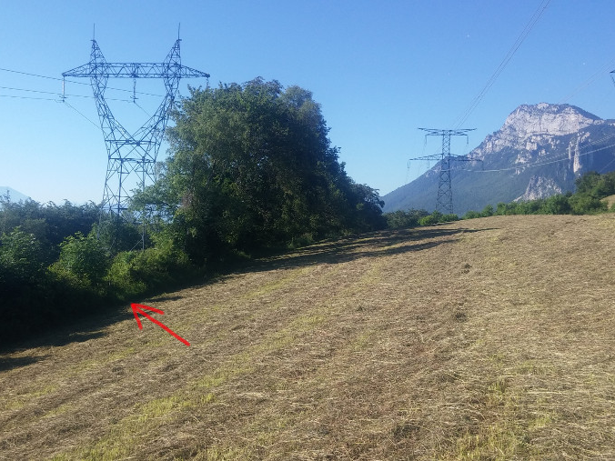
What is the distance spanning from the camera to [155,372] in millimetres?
8190

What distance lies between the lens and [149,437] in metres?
5.43

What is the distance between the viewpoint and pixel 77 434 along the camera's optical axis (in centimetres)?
577

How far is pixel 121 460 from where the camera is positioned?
4.92 meters

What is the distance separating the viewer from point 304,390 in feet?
21.1

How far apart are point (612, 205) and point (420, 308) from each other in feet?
112

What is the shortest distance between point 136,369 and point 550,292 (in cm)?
909

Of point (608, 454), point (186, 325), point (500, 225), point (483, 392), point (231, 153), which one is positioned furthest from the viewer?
point (500, 225)

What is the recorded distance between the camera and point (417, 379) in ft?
20.8

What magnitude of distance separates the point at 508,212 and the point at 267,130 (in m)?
33.3

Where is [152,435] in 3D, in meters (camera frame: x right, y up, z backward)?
(-1.84, -2.43, -5.46)

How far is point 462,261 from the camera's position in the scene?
1769 cm

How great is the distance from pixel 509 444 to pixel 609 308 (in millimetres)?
5566

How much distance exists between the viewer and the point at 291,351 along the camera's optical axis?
847 cm

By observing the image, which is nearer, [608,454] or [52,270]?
[608,454]

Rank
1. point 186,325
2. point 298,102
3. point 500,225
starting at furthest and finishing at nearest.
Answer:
point 298,102, point 500,225, point 186,325

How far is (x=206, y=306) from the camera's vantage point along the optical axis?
14420 mm

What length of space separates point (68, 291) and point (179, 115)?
15.1 m

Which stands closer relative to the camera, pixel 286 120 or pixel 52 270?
pixel 52 270

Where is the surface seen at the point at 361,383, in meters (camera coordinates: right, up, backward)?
(0.74, -2.10, -6.44)

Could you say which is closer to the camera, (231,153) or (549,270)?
(549,270)

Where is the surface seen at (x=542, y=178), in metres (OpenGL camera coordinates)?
(33.97, 7.52, -68.89)

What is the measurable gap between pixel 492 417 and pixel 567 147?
274 ft
